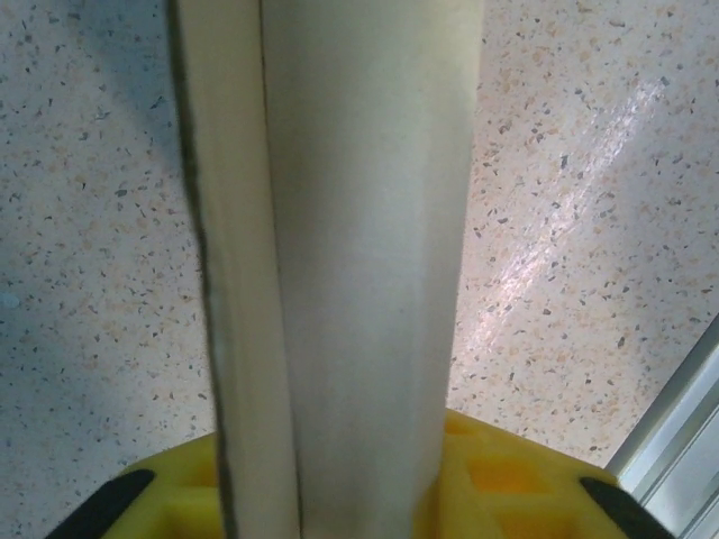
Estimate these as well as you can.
Question: In this picture, how far from the camera is the paper box at (360, 225)? Answer in m.
Answer: 0.058 m

Question: which one is more distant pixel (658, 504) or pixel (435, 316)
Answer: Pixel (658, 504)

Question: How much distance separates the camera from pixel (76, 75)? Answer in m.
Answer: 0.173 m

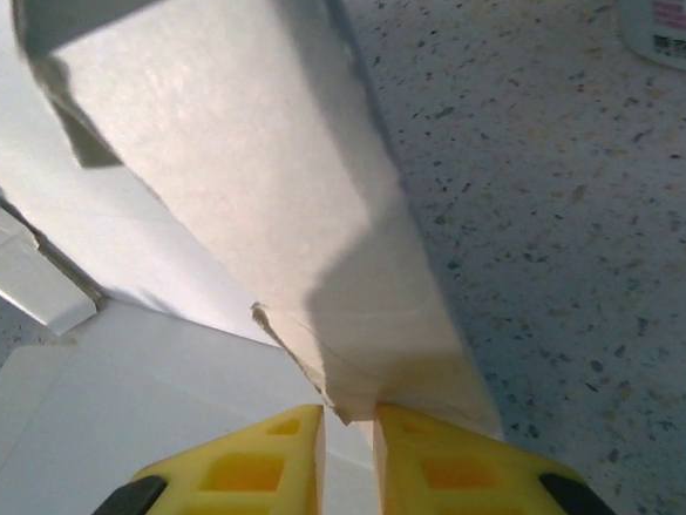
Question: In this picture, how far from the camera is pixel (123, 284)? Answer in m.
Answer: 0.197 m

Question: which one is more distant pixel (466, 170) or pixel (672, 244)
Answer: Pixel (466, 170)

Question: How much distance separates the camera from pixel (462, 43)? Answer in m.
Answer: 0.180 m

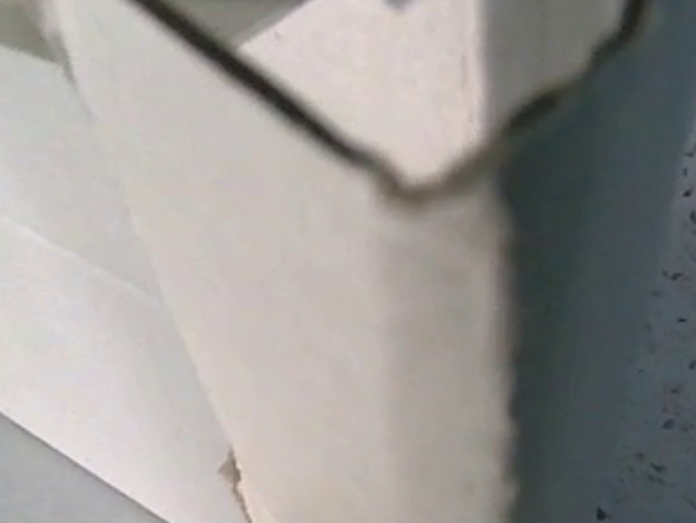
Question: In this picture, how far from the camera is pixel (264, 447)? Answer in m.
Answer: 0.062 m

Question: which one is more distant pixel (107, 387) or pixel (461, 436)
Answer: Pixel (107, 387)

Question: How much distance separates the camera from the box at (375, 389)? Answer in m.
Answer: 0.052 m

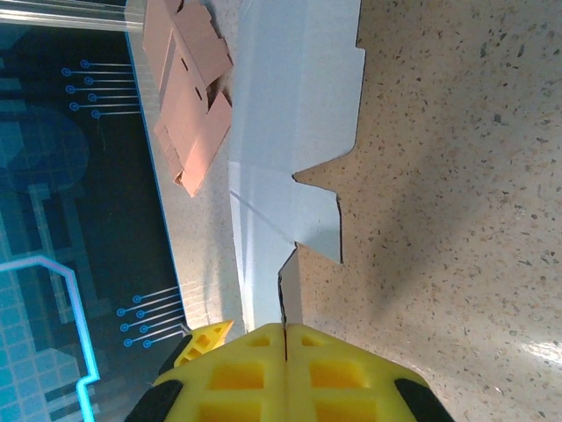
Question: In this picture, how far from the camera is pixel (356, 202)? Answer in m.
Answer: 0.246 m

Question: which one is more distant pixel (457, 297) or pixel (33, 316)
Answer: Pixel (33, 316)

Question: How much distance separates the camera from pixel (196, 156)? Answer in m.
Answer: 0.485 m

